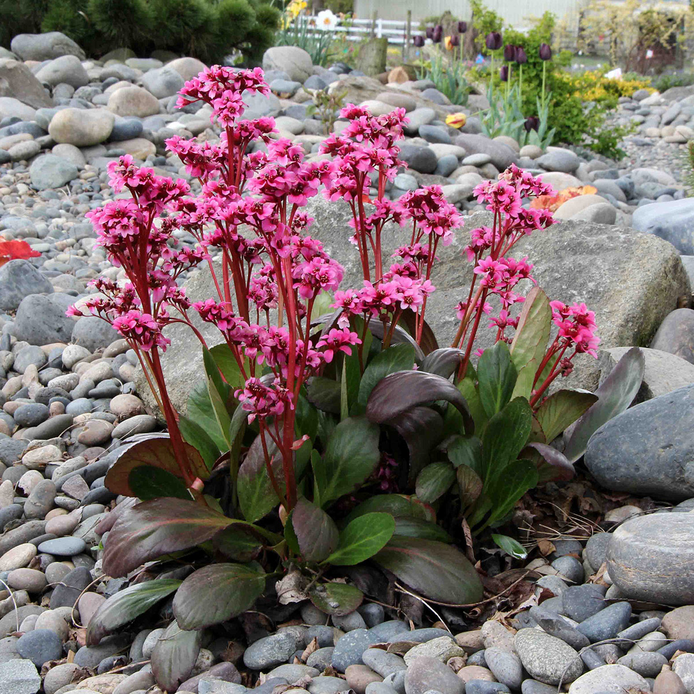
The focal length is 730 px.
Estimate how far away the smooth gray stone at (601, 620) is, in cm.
154.4
